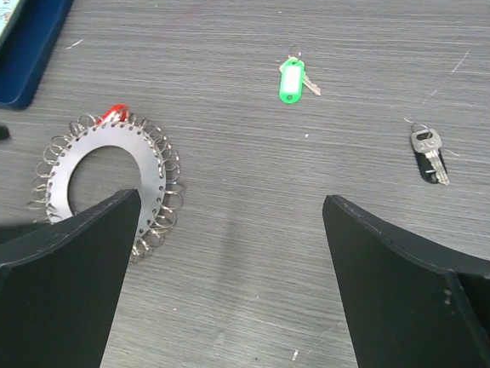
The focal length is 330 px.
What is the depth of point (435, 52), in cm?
32.5
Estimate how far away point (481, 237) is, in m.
0.272
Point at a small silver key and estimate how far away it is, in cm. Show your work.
Pixel: (430, 146)
Edge pixels: (423, 129), (437, 179)
Apparent size = sqrt((437 - 423)^2 + (179 - 129)^2) = 52 px
Real size ≈ 4.6 cm
Depth = focal length * real size / apparent size = 330 * 4.6 / 52 = 29.2 cm
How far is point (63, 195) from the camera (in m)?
0.345
